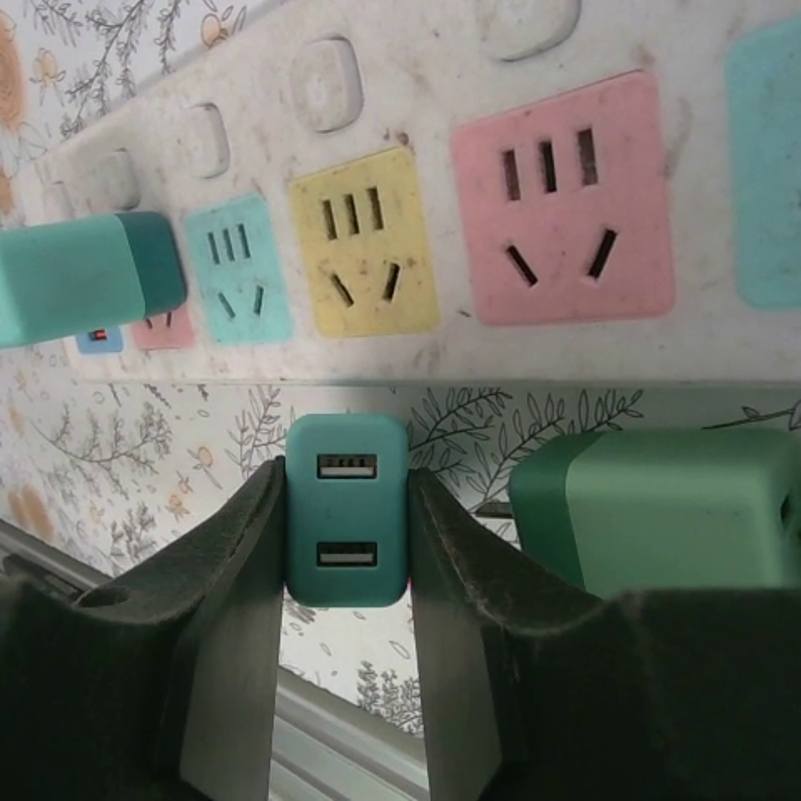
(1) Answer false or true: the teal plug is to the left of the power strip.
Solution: true
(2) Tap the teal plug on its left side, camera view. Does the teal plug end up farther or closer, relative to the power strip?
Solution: closer
